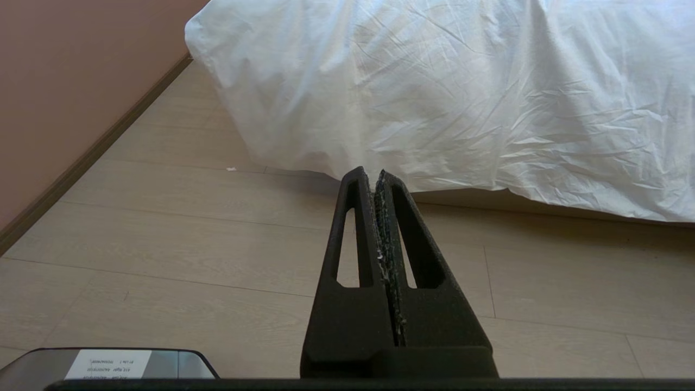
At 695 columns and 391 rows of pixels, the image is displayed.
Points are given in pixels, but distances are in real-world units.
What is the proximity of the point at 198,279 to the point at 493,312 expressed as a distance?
68.6cm

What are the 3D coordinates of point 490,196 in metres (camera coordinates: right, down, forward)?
(0.390, -0.002, 0.965)

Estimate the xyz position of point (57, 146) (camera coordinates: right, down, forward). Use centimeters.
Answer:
(-84.3, -14.5, 100.7)

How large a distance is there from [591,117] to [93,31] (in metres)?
1.36

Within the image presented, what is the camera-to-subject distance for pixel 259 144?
80.6cm

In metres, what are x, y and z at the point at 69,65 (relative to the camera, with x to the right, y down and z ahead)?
(-0.818, -0.383, 1.016)

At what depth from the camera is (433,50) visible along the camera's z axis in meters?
0.61

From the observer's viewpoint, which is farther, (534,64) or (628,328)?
(628,328)

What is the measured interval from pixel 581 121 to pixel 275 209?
743 mm

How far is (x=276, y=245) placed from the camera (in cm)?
90.5

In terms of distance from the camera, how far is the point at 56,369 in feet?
1.49

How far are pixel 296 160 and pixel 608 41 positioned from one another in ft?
2.00

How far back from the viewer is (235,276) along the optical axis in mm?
842

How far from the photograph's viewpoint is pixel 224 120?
1301 millimetres

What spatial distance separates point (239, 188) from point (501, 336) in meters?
0.79

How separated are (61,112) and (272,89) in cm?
75.3

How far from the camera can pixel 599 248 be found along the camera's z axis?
89.3cm

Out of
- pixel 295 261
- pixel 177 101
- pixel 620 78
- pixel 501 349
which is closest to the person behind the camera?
pixel 620 78

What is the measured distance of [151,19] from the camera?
52.60 inches

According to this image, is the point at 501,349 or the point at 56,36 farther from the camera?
the point at 56,36

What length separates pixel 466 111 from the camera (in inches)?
24.96

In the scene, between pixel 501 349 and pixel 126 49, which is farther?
pixel 126 49

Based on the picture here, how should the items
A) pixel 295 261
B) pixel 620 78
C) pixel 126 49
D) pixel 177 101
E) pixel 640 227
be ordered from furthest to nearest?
pixel 177 101, pixel 126 49, pixel 640 227, pixel 295 261, pixel 620 78
